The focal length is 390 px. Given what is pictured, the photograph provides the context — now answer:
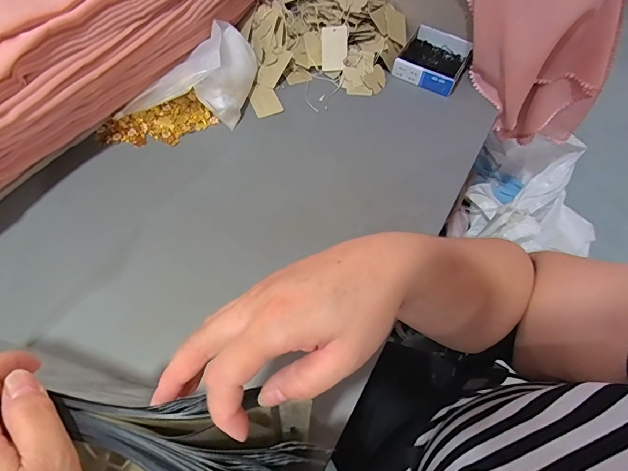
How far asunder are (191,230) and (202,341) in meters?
0.288

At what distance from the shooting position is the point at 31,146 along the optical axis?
0.449 m

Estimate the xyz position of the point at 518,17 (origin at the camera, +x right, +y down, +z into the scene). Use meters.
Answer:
(0.262, -0.279, 0.502)

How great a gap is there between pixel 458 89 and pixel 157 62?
0.449 meters

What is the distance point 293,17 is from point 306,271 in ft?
1.862

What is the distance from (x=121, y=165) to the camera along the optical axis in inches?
20.15

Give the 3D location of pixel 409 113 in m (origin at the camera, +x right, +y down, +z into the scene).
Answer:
(0.143, -0.184, 0.590)

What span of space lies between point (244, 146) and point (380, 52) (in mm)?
268

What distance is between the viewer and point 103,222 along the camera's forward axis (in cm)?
47.6

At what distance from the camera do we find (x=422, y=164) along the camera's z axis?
54.3cm

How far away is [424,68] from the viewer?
1.963 feet

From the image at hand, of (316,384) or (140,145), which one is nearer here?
(316,384)

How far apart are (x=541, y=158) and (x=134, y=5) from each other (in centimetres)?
86.3

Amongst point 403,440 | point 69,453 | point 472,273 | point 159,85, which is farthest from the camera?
point 159,85

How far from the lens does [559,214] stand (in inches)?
43.51

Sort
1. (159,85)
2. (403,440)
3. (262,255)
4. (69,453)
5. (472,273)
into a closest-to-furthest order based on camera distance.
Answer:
(69,453), (472,273), (403,440), (262,255), (159,85)

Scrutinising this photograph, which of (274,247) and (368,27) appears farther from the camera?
(368,27)

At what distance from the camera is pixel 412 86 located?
24.57 inches

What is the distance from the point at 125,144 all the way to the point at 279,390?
44.8 cm

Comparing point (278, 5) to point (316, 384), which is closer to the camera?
point (316, 384)

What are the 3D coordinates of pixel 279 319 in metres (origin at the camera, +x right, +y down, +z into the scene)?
(-0.017, 0.041, 0.190)

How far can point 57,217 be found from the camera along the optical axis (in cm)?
47.2

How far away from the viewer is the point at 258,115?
571 mm
